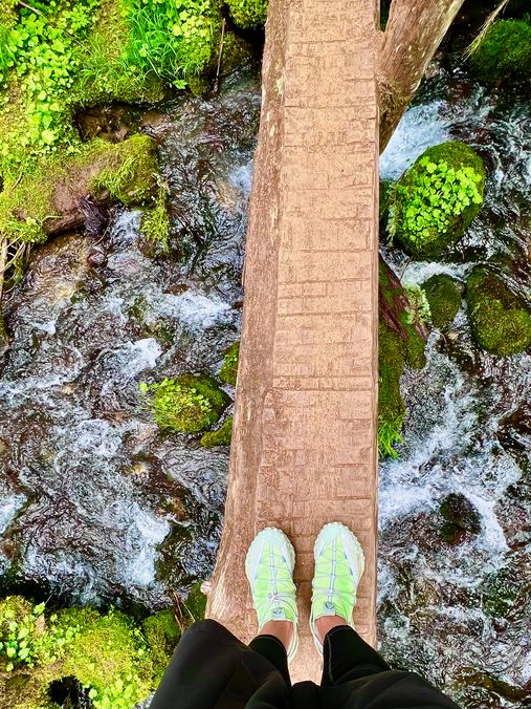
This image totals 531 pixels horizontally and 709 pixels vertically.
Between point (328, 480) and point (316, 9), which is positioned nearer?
point (328, 480)

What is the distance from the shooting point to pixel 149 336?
437 cm

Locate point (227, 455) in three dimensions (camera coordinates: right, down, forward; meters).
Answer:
(-0.27, 0.77, 4.01)

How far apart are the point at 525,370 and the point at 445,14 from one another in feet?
7.59

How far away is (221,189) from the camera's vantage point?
4523 mm

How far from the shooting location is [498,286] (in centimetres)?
393

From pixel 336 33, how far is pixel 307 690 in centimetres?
313

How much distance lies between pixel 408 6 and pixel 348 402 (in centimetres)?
212

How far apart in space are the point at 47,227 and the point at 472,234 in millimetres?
3282

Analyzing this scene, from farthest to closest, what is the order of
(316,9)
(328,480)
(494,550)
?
(494,550) → (316,9) → (328,480)

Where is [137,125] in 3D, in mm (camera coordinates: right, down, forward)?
(-1036, -1874, 4720)

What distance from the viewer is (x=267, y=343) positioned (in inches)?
109

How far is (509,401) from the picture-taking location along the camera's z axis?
3802mm

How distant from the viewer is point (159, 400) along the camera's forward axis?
4.11 m

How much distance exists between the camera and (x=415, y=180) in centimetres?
374

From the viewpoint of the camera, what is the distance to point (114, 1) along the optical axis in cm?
450

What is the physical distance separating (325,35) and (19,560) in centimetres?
406

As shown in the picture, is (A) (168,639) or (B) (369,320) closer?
(B) (369,320)

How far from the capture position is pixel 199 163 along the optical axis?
15.0 ft

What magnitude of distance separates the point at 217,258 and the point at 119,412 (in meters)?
1.44

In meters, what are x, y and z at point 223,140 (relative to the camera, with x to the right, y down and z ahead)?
(-0.33, -1.76, 4.65)

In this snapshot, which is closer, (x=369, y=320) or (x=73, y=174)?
(x=369, y=320)

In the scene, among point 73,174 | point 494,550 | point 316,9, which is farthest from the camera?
point 73,174
